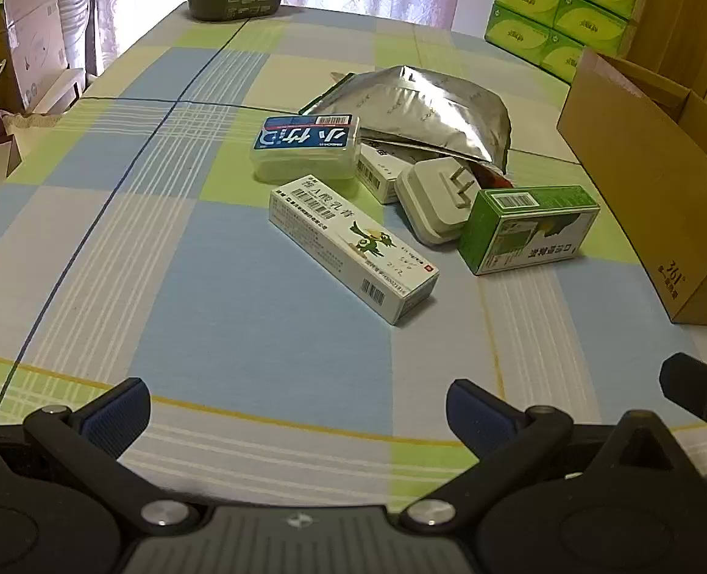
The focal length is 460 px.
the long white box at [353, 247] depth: 0.290 m.
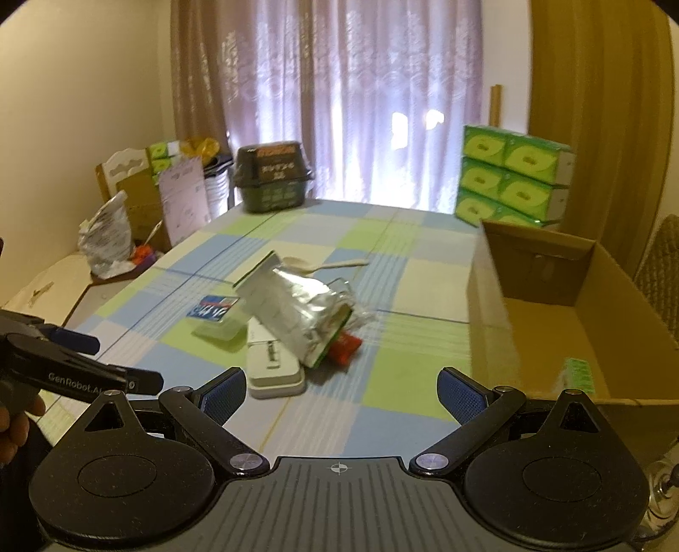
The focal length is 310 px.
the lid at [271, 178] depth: 0.746 m.
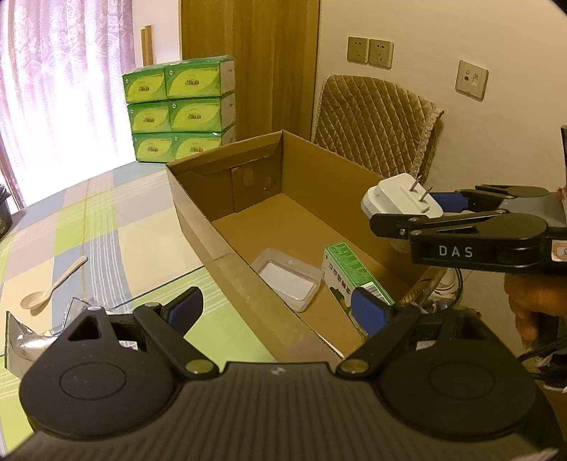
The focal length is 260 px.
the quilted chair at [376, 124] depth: 0.711 m.
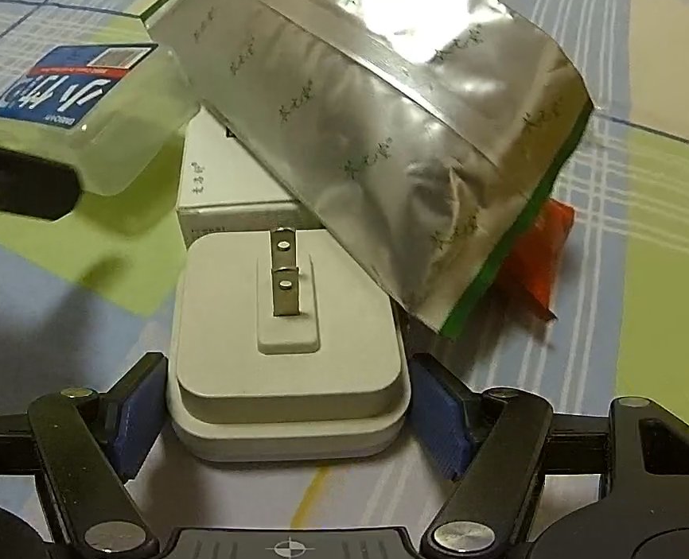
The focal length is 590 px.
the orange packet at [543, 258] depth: 0.180 m.
